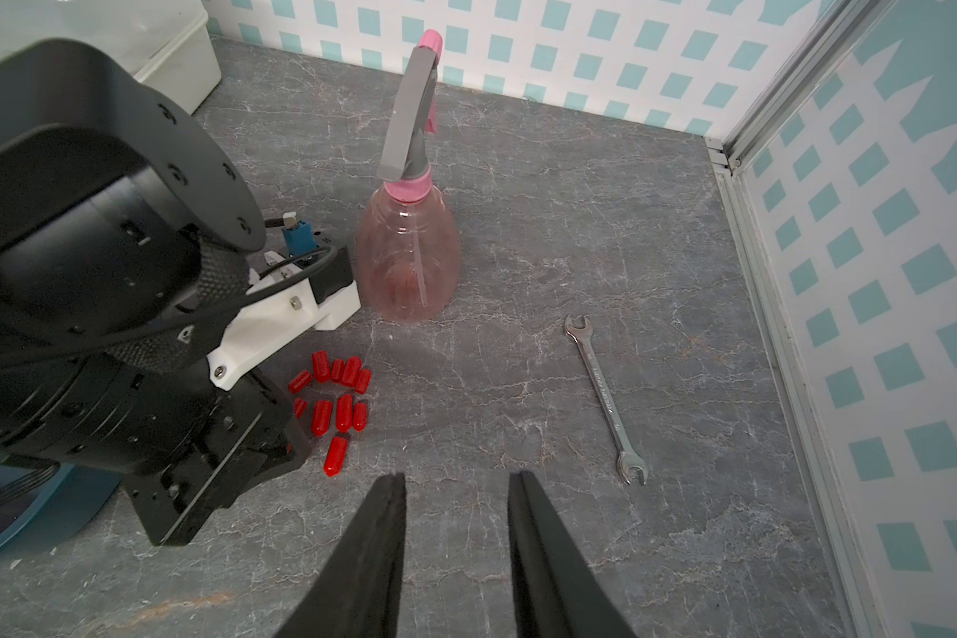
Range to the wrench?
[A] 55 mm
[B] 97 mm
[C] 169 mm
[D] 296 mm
D
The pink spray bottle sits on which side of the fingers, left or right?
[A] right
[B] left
B
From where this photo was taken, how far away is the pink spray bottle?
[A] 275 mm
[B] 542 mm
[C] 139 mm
A
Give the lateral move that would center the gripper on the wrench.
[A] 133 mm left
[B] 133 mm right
B
